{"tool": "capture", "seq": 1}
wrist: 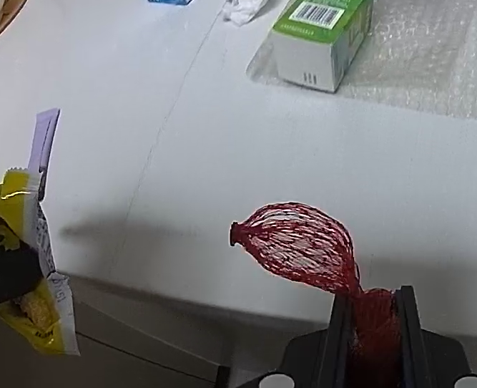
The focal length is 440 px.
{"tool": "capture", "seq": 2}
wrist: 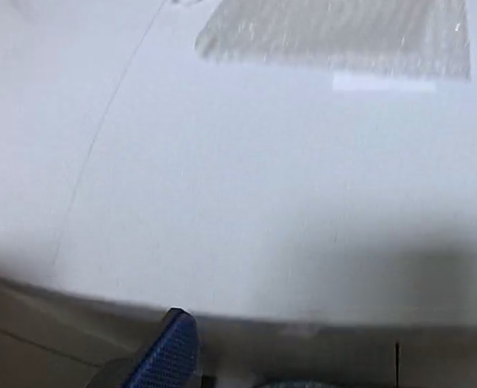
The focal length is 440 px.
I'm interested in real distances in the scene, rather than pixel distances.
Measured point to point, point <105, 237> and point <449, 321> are 19 centimeters apart.
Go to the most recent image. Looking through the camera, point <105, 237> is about 26 centimeters away.
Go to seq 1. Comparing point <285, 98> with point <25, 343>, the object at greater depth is point <25, 343>.
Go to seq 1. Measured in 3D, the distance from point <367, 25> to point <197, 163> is 16 centimeters.
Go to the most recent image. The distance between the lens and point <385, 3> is 28 centimeters.
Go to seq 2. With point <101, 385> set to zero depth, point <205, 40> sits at 23 centimeters.
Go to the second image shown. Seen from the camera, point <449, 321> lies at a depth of 17 centimeters.
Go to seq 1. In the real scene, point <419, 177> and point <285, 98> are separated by 12 centimeters, point to point.
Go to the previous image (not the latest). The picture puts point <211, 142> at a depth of 32 centimeters.
